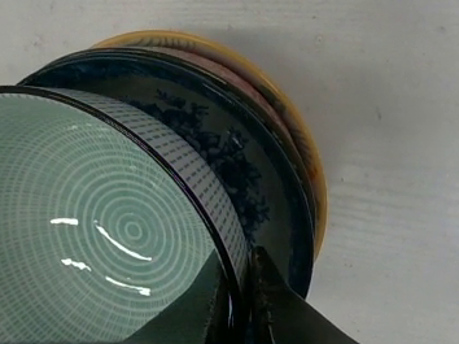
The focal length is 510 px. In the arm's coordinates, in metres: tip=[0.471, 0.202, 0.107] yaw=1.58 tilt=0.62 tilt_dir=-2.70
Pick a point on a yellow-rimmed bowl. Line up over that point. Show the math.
Yellow-rimmed bowl: pixel (313, 168)
Going straight down, the gripper lands at: (246, 239)
Gap right in the picture ≈ 0.014 m
Gap up in the picture ≈ 0.015 m
Picture right, in the arm's axes = (cos(yaw), sin(yaw)) = (cos(1.58), sin(1.58)) = (-0.009, 1.000)
Picture up, in the arm's axes = (-sin(yaw), cos(yaw)) = (-1.000, -0.009)
Move = gap right × picture right + gap up × picture up = 0.014 × (-0.009, 1.000) + 0.015 × (-1.000, -0.009) = (-0.015, 0.014) m
Goal = tip + move = (0.471, 0.202) + (-0.015, 0.014) = (0.456, 0.216) m
Distance to move = √((-0.015)² + 0.014²) = 0.021 m
Lined up before the move (within 0.02 m)? 0.021 ≥ 0.02, so no
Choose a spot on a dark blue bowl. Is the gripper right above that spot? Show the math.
Dark blue bowl: pixel (256, 144)
Going straight down, the gripper lands at: (246, 239)
Gap right in the picture ≈ 0.001 m
Gap up in the picture ≈ 0.028 m
Picture right, in the arm's axes = (cos(yaw), sin(yaw)) = (cos(1.58), sin(1.58)) = (-0.009, 1.000)
Picture up, in the arm's axes = (-sin(yaw), cos(yaw)) = (-1.000, -0.009)
Move = gap right × picture right + gap up × picture up = 0.001 × (-0.009, 1.000) + 0.028 × (-1.000, -0.009) = (-0.028, 0.001) m
Goal = tip + move = (0.471, 0.202) + (-0.028, 0.001) = (0.443, 0.203) m
Distance to move = √((-0.028)² + 0.001²) = 0.028 m
Lined up (within 0.02 m)? 0.028 ≥ 0.02, so no
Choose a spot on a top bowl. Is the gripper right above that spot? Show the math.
Top bowl: pixel (68, 229)
Going straight down, the gripper lands at: (246, 239)
Gap right in the picture ≈ -0.065 m
Gap up in the picture ≈ -0.005 m
Picture right, in the arm's axes = (cos(yaw), sin(yaw)) = (cos(1.58), sin(1.58)) = (-0.009, 1.000)
Picture up, in the arm's axes = (-sin(yaw), cos(yaw)) = (-1.000, -0.009)
Move = gap right × picture right + gap up × picture up = -0.065 × (-0.009, 1.000) + (-0.005) × (-1.000, -0.009) = (0.006, -0.065) m
Goal = tip + move = (0.471, 0.202) + (0.006, -0.065) = (0.477, 0.137) m
Distance to move = √(0.006² + (-0.065)²) = 0.065 m
Lined up (within 0.02 m)? 0.065 ≥ 0.02, so no
